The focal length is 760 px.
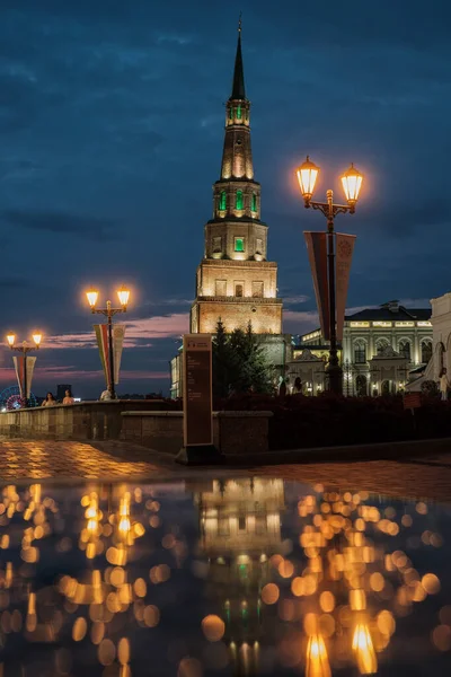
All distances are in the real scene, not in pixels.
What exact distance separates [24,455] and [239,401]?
16.7 feet

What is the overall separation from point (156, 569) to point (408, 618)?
2.03 meters

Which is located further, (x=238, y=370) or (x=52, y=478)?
(x=238, y=370)

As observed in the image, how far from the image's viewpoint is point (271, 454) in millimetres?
14664

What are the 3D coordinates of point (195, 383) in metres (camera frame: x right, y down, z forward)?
(-0.55, 0.82, 14.05)

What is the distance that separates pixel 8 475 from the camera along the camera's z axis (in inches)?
504

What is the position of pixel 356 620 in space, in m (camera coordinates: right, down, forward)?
(0.75, 1.60, 4.32)

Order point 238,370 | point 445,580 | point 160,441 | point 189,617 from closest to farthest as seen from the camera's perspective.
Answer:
1. point 189,617
2. point 445,580
3. point 160,441
4. point 238,370

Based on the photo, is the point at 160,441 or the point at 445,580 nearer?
the point at 445,580

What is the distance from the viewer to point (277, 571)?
5.55m

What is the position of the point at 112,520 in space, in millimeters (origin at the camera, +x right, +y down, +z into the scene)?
(-1183, 1900, 7922)

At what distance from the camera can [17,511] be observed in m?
8.61

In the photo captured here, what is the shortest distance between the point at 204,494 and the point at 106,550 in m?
3.78

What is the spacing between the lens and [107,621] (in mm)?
4348

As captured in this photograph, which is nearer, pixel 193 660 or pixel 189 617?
pixel 193 660

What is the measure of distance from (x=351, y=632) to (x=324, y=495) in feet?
18.8

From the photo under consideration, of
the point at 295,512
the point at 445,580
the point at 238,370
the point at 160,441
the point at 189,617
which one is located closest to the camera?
the point at 189,617

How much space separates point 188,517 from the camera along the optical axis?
320 inches

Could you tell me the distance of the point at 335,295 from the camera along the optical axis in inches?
650

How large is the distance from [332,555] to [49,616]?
2516 mm

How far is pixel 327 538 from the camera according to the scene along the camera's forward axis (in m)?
6.81

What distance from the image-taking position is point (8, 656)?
12.3ft

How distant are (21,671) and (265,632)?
129 centimetres
